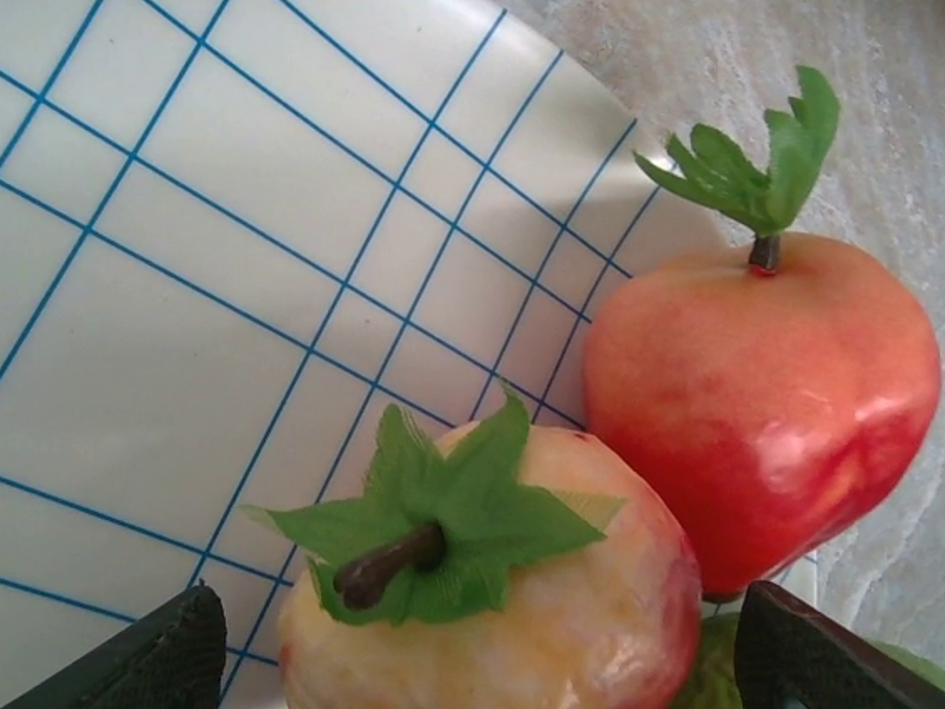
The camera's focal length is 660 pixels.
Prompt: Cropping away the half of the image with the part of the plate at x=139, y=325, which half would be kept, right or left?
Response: Right

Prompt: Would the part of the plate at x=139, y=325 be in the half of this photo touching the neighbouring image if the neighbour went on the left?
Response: Yes

